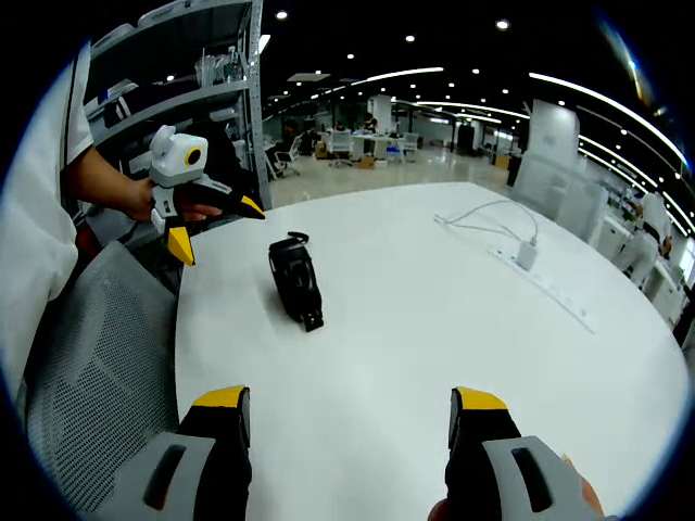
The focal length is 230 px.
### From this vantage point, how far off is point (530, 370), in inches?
8 inches.

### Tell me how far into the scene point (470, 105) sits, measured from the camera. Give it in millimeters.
3886 millimeters.

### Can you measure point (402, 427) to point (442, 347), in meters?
0.10 meters.

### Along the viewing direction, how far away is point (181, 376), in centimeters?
20 centimeters.

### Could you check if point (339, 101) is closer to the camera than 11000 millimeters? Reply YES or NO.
YES.

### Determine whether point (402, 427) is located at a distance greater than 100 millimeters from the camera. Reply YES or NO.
YES.

